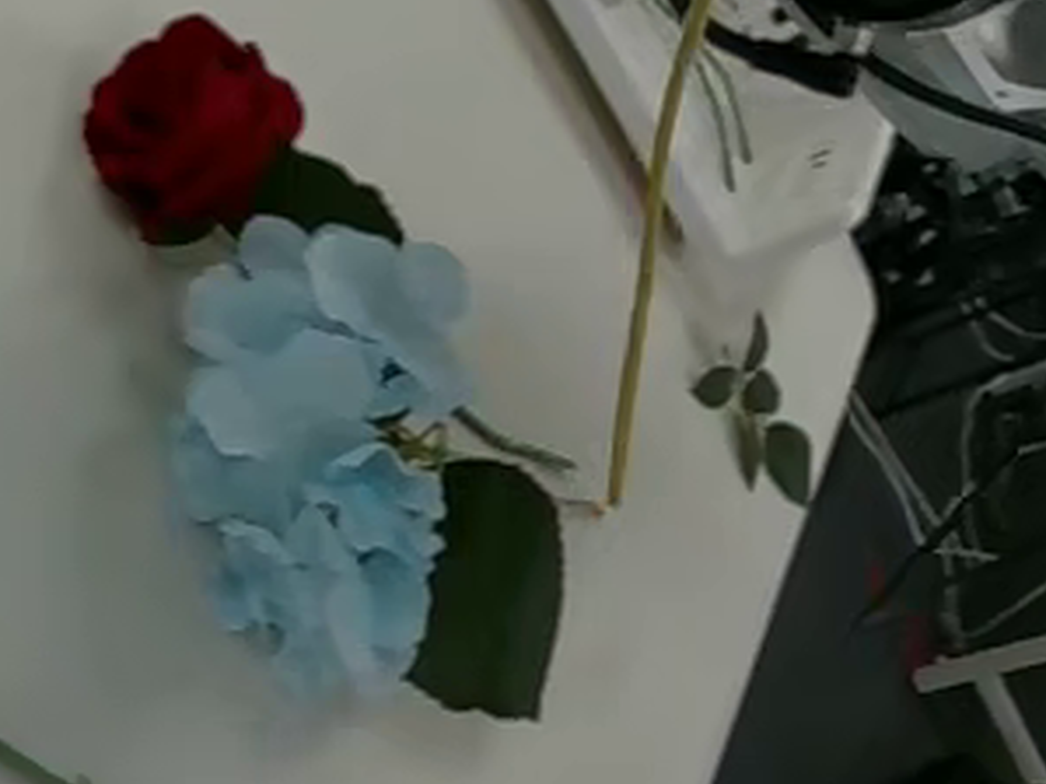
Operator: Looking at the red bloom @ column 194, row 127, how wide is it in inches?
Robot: 2.9
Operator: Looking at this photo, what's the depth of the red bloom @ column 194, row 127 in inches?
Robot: 18.9
